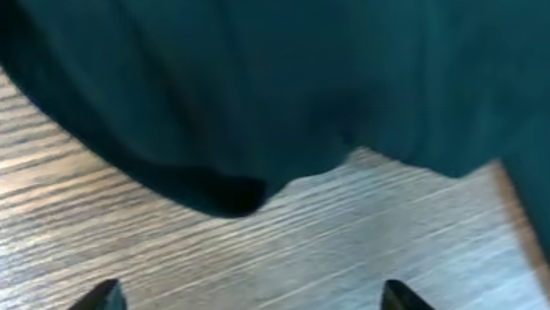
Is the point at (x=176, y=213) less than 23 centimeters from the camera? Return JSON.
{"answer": true}
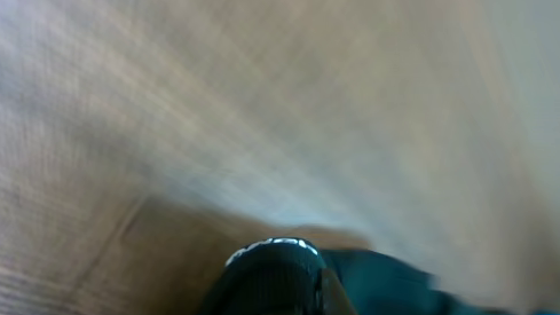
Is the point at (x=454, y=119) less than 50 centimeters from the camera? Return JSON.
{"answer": true}
